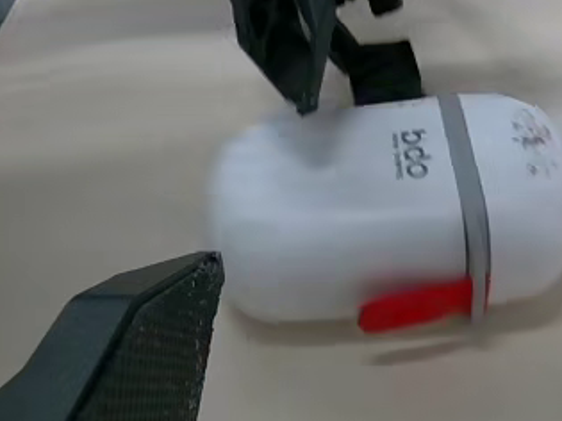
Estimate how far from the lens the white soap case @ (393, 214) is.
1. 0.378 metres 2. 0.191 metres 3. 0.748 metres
2
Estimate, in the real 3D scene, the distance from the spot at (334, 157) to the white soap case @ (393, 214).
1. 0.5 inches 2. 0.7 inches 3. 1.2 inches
3
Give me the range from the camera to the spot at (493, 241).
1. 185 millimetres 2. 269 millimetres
1
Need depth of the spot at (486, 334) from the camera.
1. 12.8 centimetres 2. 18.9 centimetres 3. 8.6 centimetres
2
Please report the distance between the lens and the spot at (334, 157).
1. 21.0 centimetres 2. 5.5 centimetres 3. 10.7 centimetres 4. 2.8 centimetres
1
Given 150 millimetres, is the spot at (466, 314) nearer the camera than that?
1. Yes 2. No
2
